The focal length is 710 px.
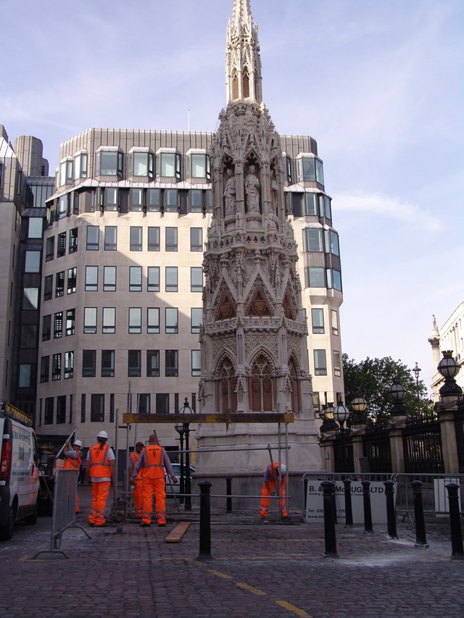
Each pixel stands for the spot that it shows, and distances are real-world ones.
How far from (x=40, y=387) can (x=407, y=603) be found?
2111 inches

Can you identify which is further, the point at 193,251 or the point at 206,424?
the point at 193,251

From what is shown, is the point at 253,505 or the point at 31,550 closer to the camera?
the point at 31,550

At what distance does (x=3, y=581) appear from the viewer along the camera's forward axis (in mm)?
7980

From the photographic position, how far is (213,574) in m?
8.44

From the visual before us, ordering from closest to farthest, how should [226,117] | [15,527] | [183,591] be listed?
1. [183,591]
2. [15,527]
3. [226,117]

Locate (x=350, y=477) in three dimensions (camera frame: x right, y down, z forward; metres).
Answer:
(3.76, 5.34, 22.58)

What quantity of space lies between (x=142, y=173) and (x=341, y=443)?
36.1 m

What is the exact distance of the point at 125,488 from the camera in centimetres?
1605

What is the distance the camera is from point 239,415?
57.5ft

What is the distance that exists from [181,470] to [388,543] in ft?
39.7

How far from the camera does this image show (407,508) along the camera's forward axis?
16.5 meters

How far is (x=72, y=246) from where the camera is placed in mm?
58312

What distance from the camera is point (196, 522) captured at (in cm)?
1658

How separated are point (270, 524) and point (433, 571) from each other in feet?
24.1

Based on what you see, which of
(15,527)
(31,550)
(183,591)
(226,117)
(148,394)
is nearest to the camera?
(183,591)

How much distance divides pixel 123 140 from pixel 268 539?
5313 centimetres

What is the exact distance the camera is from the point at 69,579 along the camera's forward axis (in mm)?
8070

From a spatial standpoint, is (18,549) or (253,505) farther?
(253,505)

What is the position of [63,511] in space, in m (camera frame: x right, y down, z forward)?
(-2.52, 3.03, 10.62)

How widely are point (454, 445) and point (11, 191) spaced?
51.3 m

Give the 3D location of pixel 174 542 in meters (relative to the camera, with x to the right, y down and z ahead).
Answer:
(-0.96, 3.91, 11.90)

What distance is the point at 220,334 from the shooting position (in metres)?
24.5
